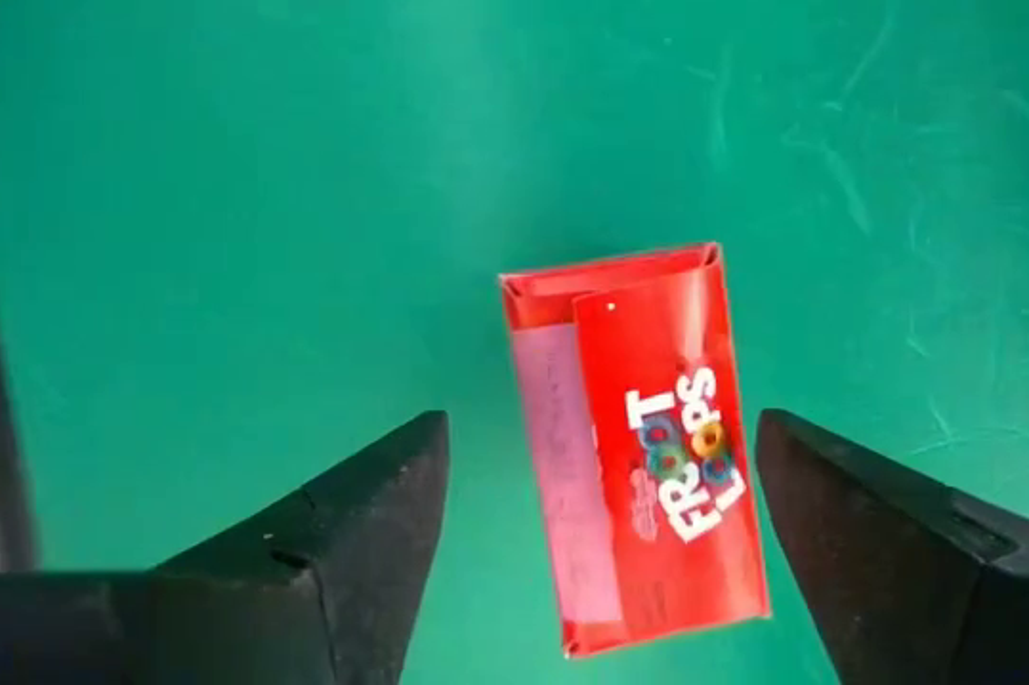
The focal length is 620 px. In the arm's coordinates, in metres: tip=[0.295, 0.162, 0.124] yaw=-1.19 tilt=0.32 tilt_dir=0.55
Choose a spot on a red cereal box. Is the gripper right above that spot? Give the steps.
Red cereal box: pixel (621, 329)
Going straight down, the gripper lands at: (620, 439)
Gap right in the picture ≈ 0.000 m
Gap up in the picture ≈ 0.021 m
Picture right, in the arm's axes = (cos(yaw), sin(yaw)) = (cos(-1.19), sin(-1.19)) = (0.372, -0.928)
Picture up, in the arm's axes = (-sin(yaw), cos(yaw)) = (0.928, 0.372)
Move = gap right · picture right + gap up · picture up = 0.000 · (0.372, -0.928) + 0.021 · (0.928, 0.372) = (0.019, 0.008) m
Target = tip + move = (0.295, 0.162) + (0.019, 0.008) = (0.314, 0.170) m
Distance to move = √(0.019² + 0.008²) = 0.021 m
Lined up (within 0.02 m)? 0.021 ≥ 0.02, so no
